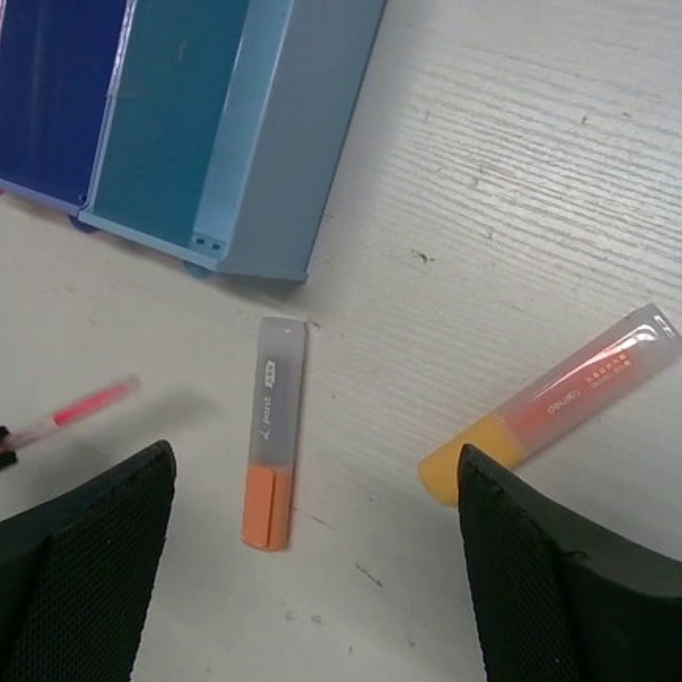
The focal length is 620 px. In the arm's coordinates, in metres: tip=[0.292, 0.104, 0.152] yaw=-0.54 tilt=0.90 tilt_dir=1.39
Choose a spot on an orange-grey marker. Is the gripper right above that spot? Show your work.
Orange-grey marker: pixel (282, 334)
Spot straight below the gripper: (453, 407)
Error right in the picture ≈ -0.081 m
Error up in the picture ≈ 0.032 m
Picture right, in the arm's axes = (cos(yaw), sin(yaw)) = (cos(-0.54), sin(-0.54)) = (0.858, -0.514)
Picture up, in the arm's axes = (-sin(yaw), cos(yaw)) = (0.514, 0.858)
Move = error right * picture right + error up * picture up = -0.081 * (0.858, -0.514) + 0.032 * (0.514, 0.858) = (-0.053, 0.069) m
Goal = tip + move = (0.292, 0.104) + (-0.053, 0.069) = (0.239, 0.173) m
Length of the move = sqrt((-0.053)^2 + 0.069^2) = 0.087 m
Lined up (within 0.02 m)? 0.087 >= 0.02, so no
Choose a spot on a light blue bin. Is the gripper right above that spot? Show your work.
Light blue bin: pixel (233, 95)
Spot straight below the gripper: (453, 407)
Error right in the picture ≈ -0.111 m
Error up in the picture ≈ 0.150 m
Picture right, in the arm's axes = (cos(yaw), sin(yaw)) = (cos(-0.54), sin(-0.54)) = (0.858, -0.514)
Picture up, in the arm's axes = (-sin(yaw), cos(yaw)) = (0.514, 0.858)
Move = error right * picture right + error up * picture up = -0.111 * (0.858, -0.514) + 0.150 * (0.514, 0.858) = (-0.018, 0.186) m
Goal = tip + move = (0.292, 0.104) + (-0.018, 0.186) = (0.274, 0.290) m
Length of the move = sqrt((-0.018)^2 + 0.186^2) = 0.187 m
Lined up (within 0.02 m)? 0.187 >= 0.02, so no
